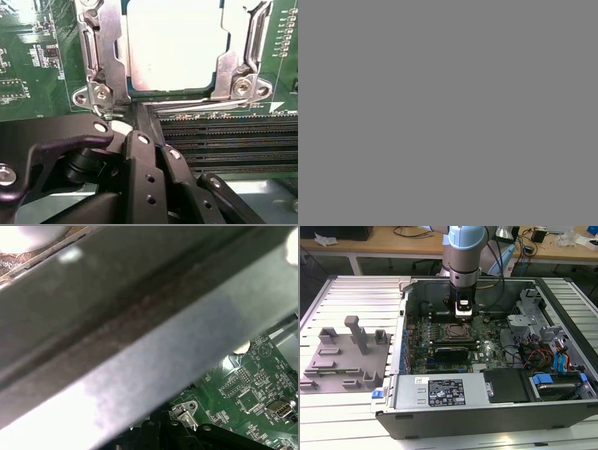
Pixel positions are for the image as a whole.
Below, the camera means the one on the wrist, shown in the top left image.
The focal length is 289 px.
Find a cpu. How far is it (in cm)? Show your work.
Pixel: (173, 39)
Edge pixels: (128, 42), (226, 40)
Size in the image = sqrt((226 - 128)^2 + (42 - 40)^2) = 98 px
Actual size ≈ 4.4 cm
Depth = focal length * actual size / size in the image = 289 * 4.4 / 98 = 13.0 cm
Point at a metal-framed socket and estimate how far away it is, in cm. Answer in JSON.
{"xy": [95, 72], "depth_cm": 14.2}
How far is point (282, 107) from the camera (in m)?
0.154
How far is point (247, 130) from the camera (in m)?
0.162
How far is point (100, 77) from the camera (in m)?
0.144
